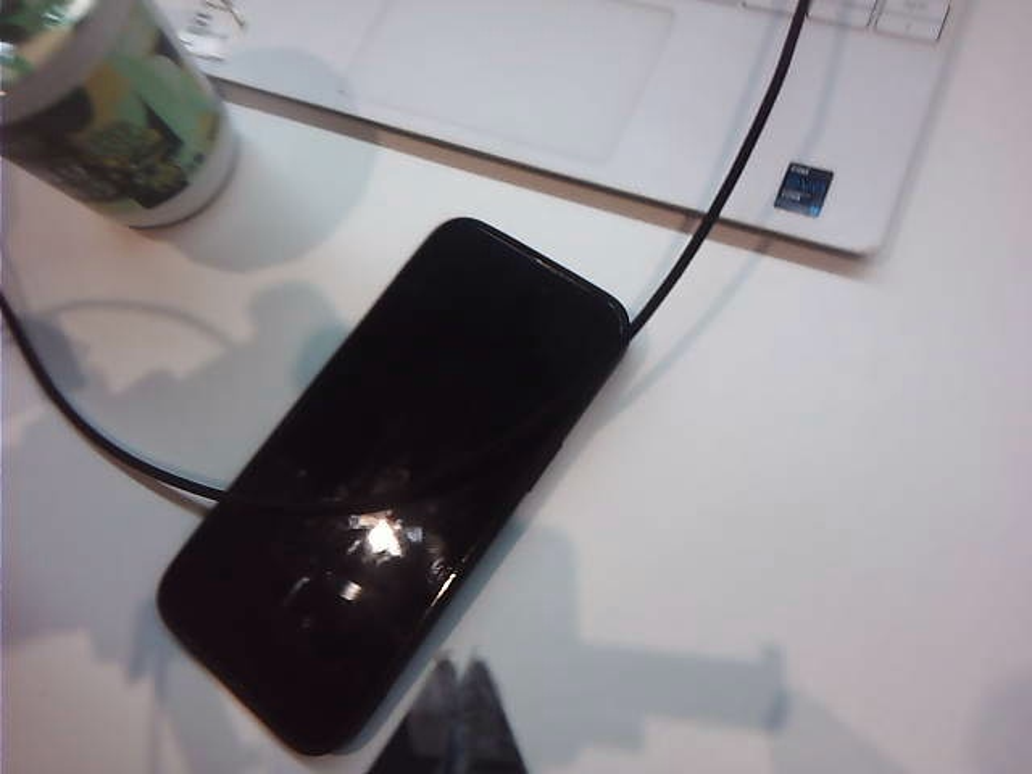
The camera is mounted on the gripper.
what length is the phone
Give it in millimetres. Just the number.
163
